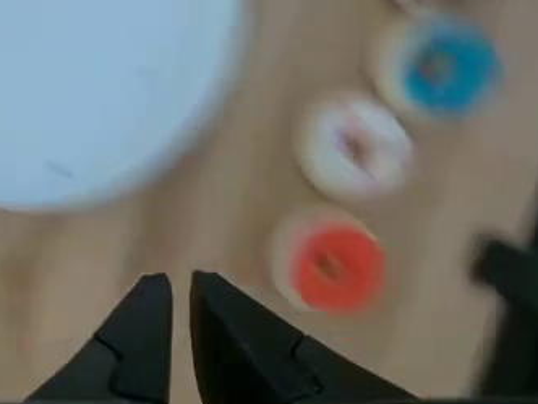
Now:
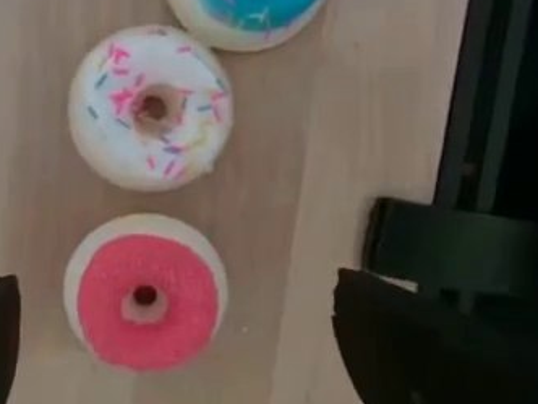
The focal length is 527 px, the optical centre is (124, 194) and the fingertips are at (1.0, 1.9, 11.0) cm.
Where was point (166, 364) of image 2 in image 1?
[343, 306]
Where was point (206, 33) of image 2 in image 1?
[400, 108]
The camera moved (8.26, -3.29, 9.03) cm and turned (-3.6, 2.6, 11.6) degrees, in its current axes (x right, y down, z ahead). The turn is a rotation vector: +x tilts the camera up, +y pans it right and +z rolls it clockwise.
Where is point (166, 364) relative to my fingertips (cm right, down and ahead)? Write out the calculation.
Match in image 1: (343, 306)
Lens distortion: small
Corrected for the turn = (343, 306) rotated by (3.6, -2.6, -11.6) degrees = (328, 228)
Shift in x = 328 - 166 = 162 px
Pixels from centre = 328 - 124 = 204 px
Depth = (focal length * move right - pixels from centre * move ahead) / shift = (527 * 8.26 - 204 * 9.03) / 162 = (4353.02 - 1842.12) / 162 = 2510.9 / 162 = 15.5 cm
Right of the camera = (x - centre x) * depth / focal length = (166 - 124) * 15.5 / 527 = 1.2 cm
Down from the camera = (y - centre y) * depth / focal length = (364 - 194) * 15.5 / 527 = 5.0 cm
From the fingertips = (right, down, depth) - fingertips = (1.2, 5.0, 15.5) - (1.0, 1.9, 11.0) = (0.2, 3.1, 4.5) cm
Would closing now pinch that exact spot? no
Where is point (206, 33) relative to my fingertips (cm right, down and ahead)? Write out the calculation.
Match in image 1: (400, 108)
Lens distortion: small
Corrected for the turn = (400, 108) rotated by (3.6, -2.6, -11.6) degrees = (348, 25)
Shift in x = 348 - 206 = 142 px
Pixels from centre = 348 - 124 = 224 px
Depth = (focal length * move right - pixels from centre * move ahead) / shift = (527 * 8.26 - 224 * 9.03) / 142 = (4353.02 - 2022.72) / 142 = 2330.3 / 142 = 16.4 cm
Right of the camera = (x - centre x) * depth / focal length = (206 - 124) * 16.4 / 527 = 2.6 cm
Down from the camera = (y - centre y) * depth / focal length = (33 - 194) * 16.4 / 527 = -5.0 cm
From the fingertips = (right, down, depth) - fingertips = (2.6, -5.0, 16.4) - (1.0, 1.9, 11.0) = (1.6, -6.9, 5.4) cm
Would closing now pinch that exact spot? no
